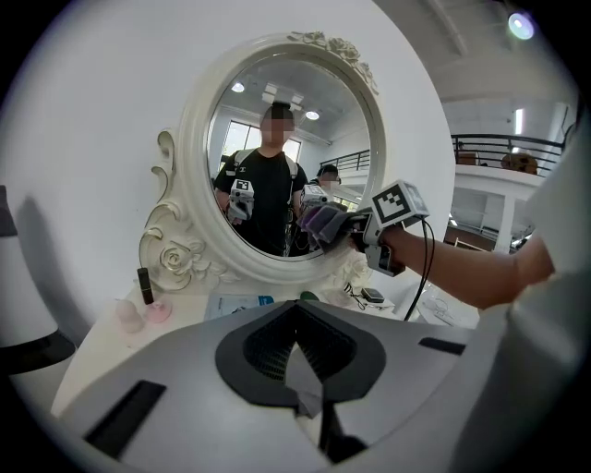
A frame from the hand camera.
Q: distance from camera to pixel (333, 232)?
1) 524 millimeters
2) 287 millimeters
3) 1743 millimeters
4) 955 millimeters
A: 2) 287 millimeters
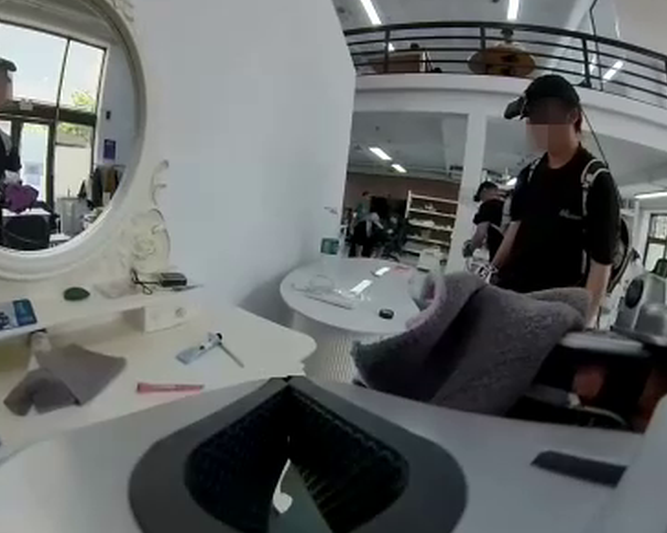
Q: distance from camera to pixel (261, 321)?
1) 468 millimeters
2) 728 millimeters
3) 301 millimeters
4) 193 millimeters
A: 2) 728 millimeters
